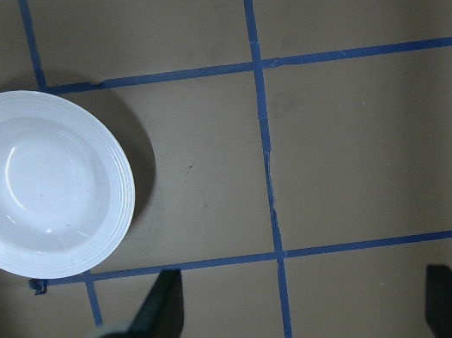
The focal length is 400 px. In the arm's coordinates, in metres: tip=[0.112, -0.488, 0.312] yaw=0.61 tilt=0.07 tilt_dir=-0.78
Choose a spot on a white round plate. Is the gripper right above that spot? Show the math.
White round plate: pixel (64, 183)
Where the gripper would land: (279, 139)
Error right in the image ≈ -0.255 m
Error up in the image ≈ -0.049 m
Image right, in the arm's axes = (cos(yaw), sin(yaw)) = (cos(0.61), sin(0.61)) = (0.820, 0.573)
Image up, in the arm's axes = (-sin(yaw), cos(yaw)) = (-0.573, 0.820)
Move = error right * image right + error up * image up = -0.255 * (0.820, 0.573) + (-0.049) * (-0.573, 0.820) = (-0.181, -0.186) m
New position = tip + move = (0.112, -0.488) + (-0.181, -0.186) = (-0.069, -0.674) m
Distance to move = sqrt((-0.181)^2 + (-0.186)^2) = 0.260 m
Lined up (within 0.02 m)? 0.260 >= 0.02, so no
